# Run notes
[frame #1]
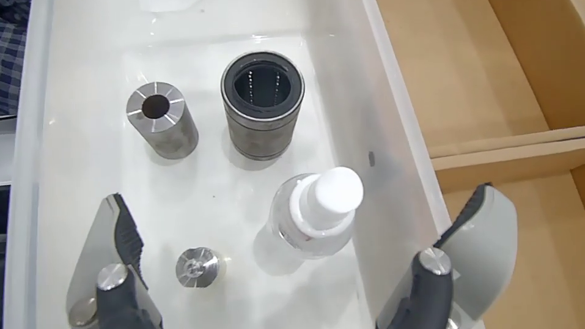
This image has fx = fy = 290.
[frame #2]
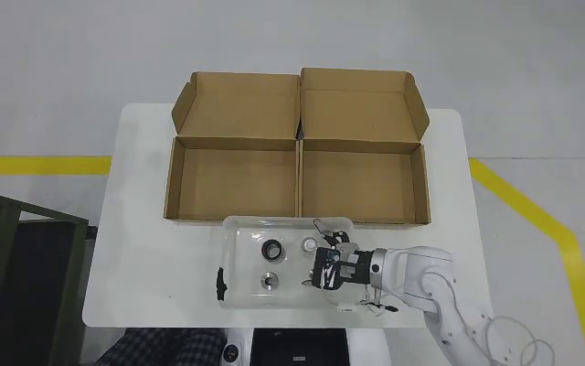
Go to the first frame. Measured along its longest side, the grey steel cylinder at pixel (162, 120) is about 0.06 metres.
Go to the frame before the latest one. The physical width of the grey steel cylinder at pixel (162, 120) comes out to 0.04 metres.
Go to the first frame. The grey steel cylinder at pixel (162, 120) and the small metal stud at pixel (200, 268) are 0.10 metres apart.
